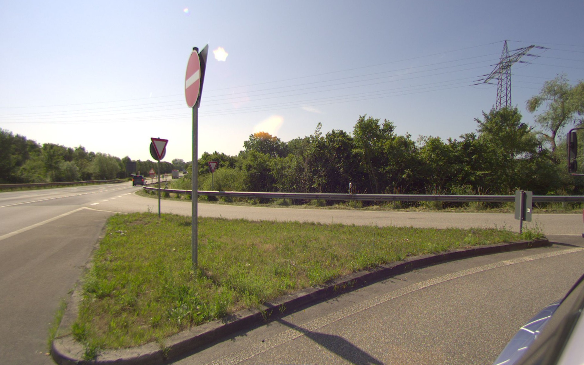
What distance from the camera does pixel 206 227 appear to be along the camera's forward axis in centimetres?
846

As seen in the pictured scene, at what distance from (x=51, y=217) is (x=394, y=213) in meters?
13.8

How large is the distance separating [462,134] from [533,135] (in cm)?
762

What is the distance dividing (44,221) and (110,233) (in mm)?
4874

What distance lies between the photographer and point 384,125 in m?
21.3

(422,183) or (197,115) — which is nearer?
(197,115)

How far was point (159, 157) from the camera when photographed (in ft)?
34.8

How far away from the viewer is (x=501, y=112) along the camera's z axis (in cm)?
2596

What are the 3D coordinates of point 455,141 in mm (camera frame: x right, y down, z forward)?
(13456, -2871, 24215)

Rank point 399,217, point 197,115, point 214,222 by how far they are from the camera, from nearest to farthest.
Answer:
point 197,115 → point 214,222 → point 399,217

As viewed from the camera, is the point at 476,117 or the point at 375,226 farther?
the point at 476,117

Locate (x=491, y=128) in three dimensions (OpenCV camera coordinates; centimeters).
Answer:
(1766, -418, 2619)

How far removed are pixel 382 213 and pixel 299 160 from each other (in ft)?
44.4

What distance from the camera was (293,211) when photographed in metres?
14.4

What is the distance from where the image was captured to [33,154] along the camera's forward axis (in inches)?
3139

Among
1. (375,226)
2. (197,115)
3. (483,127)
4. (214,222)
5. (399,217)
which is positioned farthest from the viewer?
(483,127)

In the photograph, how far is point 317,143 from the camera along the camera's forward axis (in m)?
21.9

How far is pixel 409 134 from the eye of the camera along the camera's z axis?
21.6m

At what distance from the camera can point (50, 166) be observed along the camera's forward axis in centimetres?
4946

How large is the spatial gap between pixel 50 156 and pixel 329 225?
5815cm

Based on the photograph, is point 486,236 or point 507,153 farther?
point 507,153

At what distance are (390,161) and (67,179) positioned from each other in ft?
197

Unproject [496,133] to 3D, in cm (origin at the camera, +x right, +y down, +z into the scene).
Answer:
(1810, -383, 2616)
